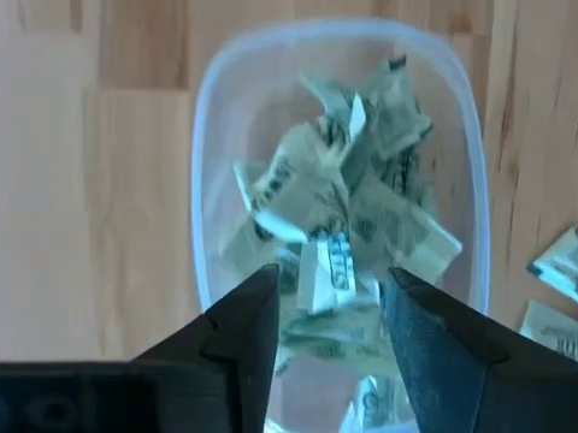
<question>Which is farther out, pixel (376, 143) or pixel (454, 407)? Answer in JSON.</question>
<answer>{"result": "pixel (376, 143)"}</answer>
<question>Taking depth into account, what's the distance between pixel (107, 260) and pixel (376, 143) in m? Round it. Answer in JSON.</question>
<answer>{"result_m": 0.13}</answer>
<question>If you stretched a string from pixel (454, 407) straight to pixel (5, 111), how long would it be in m? Round it. Answer in JSON.</question>
<answer>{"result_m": 0.20}</answer>
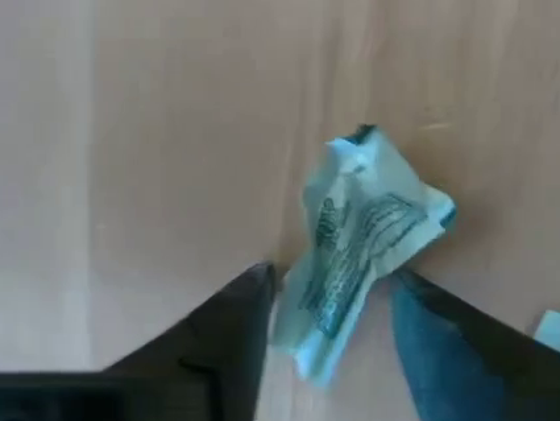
<question>Taking depth into account, what's the distance between pixel (161, 231) and pixel (398, 396) in m? Round it. Answer in JSON.</question>
<answer>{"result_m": 0.07}</answer>
<question>If you stretched a string from pixel (423, 160) straight to pixel (83, 44), how long would it be in m? Round it. Answer in JSON.</question>
<answer>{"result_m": 0.07}</answer>
